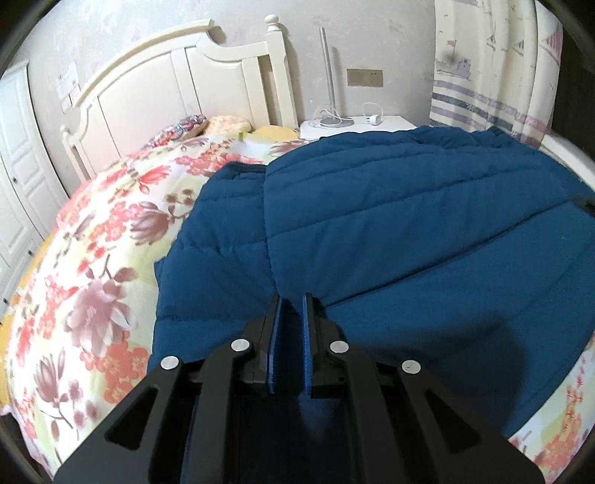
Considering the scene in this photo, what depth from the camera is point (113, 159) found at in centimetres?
103.1

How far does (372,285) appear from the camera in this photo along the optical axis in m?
0.118

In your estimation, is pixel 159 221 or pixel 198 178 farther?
pixel 198 178

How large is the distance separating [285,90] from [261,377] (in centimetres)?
108.8

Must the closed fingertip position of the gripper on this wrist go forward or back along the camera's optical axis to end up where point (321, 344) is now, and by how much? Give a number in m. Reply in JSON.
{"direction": "back", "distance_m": 0.048}

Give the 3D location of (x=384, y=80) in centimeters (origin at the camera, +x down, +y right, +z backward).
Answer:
(-80.5, 41.9, -84.5)

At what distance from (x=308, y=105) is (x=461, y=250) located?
3.570ft

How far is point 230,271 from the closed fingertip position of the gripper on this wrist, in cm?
4.5

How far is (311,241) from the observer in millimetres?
133

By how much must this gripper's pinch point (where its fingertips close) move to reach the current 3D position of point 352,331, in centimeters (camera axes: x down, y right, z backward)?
(0.6, 2.6, 2.7)

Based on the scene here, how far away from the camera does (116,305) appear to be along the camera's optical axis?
15.2 cm

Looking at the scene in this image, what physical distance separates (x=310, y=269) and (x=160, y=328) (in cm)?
9.5

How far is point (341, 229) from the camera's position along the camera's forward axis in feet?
0.435

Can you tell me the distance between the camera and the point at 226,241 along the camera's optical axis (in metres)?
0.145

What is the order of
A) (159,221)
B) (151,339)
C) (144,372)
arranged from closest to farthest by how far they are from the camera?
(144,372), (151,339), (159,221)

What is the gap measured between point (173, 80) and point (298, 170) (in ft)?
3.712

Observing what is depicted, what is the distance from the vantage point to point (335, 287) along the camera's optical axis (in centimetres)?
12.2

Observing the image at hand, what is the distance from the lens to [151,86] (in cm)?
77.4

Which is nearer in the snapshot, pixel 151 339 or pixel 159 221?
pixel 151 339

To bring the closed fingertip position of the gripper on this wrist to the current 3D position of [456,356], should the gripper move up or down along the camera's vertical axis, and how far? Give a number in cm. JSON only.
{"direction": "down", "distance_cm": 1.9}

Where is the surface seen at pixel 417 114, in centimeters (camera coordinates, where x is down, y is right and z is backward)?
(-68.9, 62.3, -94.8)

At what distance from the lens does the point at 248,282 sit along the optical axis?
0.427 ft

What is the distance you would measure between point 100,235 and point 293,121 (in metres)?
0.988

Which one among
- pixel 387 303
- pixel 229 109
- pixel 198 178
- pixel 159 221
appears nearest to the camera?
pixel 387 303

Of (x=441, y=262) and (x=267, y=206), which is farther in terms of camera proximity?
(x=267, y=206)

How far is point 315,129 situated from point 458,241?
0.929 metres

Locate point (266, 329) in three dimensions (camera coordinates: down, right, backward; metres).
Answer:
(0.034, -0.013, -0.089)
